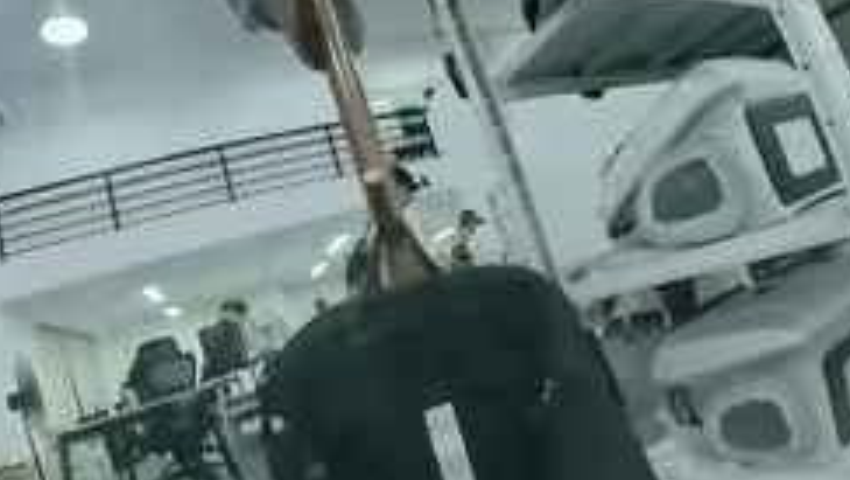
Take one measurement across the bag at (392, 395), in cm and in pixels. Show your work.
Physical size ≈ 25.6 cm
Edges: (263, 386), (626, 413)
Apparent size = √((626 − 263)² + (413 − 386)²) = 364 px
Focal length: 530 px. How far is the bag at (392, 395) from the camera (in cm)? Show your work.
Depth = focal length × physical size ÷ apparent size = 530 × 25.6 ÷ 364 = 37.3 cm
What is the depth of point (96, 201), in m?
5.534
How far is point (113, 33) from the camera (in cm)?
523.4
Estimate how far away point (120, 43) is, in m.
5.418
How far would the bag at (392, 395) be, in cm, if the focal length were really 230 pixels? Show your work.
Depth = focal length × physical size ÷ apparent size = 230 × 25.6 ÷ 364 = 16.2 cm
